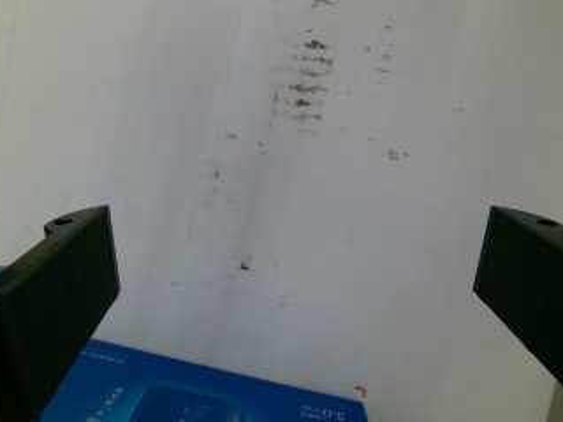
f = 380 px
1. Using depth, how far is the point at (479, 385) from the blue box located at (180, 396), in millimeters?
230 millimeters
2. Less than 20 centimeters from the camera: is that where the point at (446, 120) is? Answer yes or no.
no
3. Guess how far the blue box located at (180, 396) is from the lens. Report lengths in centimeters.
25.9 centimeters
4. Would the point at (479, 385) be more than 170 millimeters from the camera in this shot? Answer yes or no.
yes
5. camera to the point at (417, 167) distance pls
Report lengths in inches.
11.7 inches
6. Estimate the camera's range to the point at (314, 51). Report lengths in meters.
0.294 meters
